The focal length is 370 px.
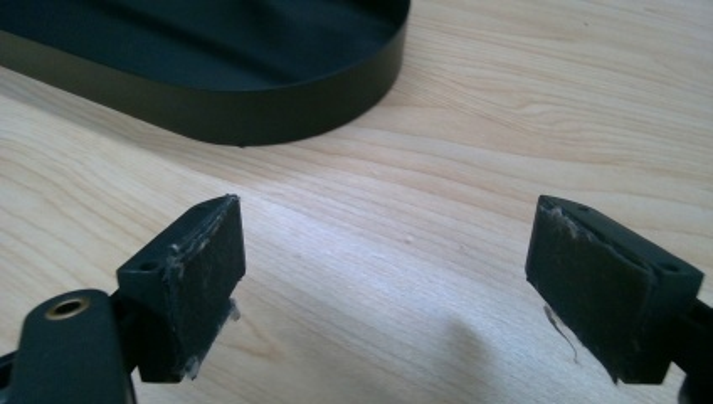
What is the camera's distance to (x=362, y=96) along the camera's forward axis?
16.6 cm

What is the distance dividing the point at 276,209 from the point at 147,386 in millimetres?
72

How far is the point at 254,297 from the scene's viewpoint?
12.3cm

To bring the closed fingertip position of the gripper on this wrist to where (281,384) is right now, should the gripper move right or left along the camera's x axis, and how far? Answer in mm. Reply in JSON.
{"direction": "left", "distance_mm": 31}

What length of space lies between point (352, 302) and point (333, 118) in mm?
82

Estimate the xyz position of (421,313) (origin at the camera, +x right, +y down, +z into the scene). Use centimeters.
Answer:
(2.2, 3.7, 12.1)

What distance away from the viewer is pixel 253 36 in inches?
8.24

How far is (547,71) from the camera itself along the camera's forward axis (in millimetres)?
200

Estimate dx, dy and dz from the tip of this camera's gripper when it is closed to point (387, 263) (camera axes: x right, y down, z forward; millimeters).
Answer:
(3, 16, 19)

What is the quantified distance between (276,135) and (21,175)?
0.350 ft

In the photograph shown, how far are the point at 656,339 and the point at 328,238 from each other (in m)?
0.097

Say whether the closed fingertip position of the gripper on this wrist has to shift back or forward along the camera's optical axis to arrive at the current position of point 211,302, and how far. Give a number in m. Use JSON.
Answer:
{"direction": "back", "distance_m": 0.034}

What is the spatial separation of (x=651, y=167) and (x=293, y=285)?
0.534ft

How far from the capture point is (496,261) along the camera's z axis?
5.22 inches

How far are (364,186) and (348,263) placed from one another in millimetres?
36

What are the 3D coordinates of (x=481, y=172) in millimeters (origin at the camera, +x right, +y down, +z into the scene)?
(54, -12, 157)

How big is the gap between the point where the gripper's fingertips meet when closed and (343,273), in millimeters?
28

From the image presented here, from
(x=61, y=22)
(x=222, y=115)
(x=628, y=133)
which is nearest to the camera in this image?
(x=222, y=115)

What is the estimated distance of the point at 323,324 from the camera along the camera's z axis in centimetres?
11.9

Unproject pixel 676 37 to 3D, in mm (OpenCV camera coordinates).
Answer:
(196, -100, 222)

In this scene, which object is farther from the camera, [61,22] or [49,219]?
[61,22]

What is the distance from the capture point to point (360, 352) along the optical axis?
0.114 m

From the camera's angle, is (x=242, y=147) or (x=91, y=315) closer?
(x=91, y=315)

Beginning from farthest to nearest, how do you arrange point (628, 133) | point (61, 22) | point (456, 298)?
point (61, 22)
point (628, 133)
point (456, 298)

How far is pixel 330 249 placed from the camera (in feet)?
0.440

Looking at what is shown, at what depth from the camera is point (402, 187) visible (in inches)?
5.95

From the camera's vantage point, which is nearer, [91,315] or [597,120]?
[91,315]
